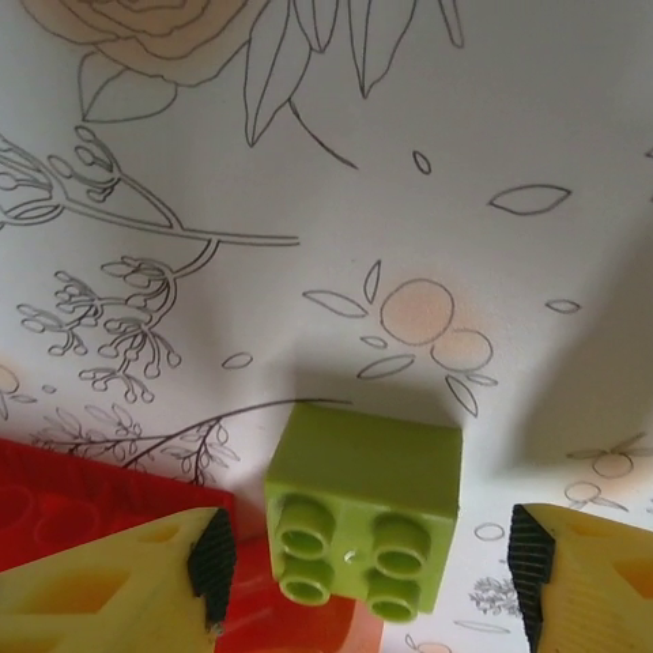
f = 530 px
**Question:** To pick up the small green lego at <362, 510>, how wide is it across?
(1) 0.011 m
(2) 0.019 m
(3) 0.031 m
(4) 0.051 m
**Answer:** (3) 0.031 m

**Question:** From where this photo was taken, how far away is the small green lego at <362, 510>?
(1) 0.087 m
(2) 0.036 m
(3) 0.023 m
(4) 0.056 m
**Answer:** (1) 0.087 m

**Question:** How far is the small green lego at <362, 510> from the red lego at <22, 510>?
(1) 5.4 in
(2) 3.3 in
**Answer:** (2) 3.3 in

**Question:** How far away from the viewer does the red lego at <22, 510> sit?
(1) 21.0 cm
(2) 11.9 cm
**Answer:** (2) 11.9 cm

